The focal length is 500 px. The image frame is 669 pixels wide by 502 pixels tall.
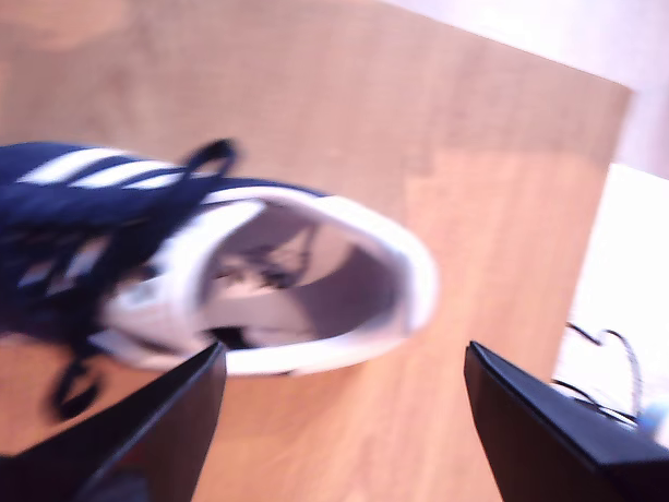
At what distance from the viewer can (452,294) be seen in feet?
0.93

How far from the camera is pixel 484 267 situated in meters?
0.29

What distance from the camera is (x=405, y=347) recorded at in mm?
280

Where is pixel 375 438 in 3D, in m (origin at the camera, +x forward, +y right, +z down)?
(0.276, 0.023, 0.104)

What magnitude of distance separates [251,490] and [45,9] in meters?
0.29

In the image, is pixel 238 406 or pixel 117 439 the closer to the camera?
pixel 117 439

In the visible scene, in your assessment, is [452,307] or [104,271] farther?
[452,307]

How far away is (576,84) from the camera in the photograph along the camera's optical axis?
0.30 m

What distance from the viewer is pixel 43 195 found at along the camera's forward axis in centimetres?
19.1

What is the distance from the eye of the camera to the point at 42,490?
6.3cm

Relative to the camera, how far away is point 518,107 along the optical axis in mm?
294

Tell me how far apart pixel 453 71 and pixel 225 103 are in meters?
0.14

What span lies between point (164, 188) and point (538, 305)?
0.21 meters

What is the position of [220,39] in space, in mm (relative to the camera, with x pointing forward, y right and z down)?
(287, -65, -122)

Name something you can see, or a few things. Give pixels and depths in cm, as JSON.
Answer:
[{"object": "wooden bench", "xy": [418, 132], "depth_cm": 29.0}, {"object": "navy suede shoe", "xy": [200, 273], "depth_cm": 18.8}]

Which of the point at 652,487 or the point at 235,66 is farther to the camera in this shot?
the point at 235,66

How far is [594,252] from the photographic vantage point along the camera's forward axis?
0.953ft

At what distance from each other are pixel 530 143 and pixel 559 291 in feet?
0.29
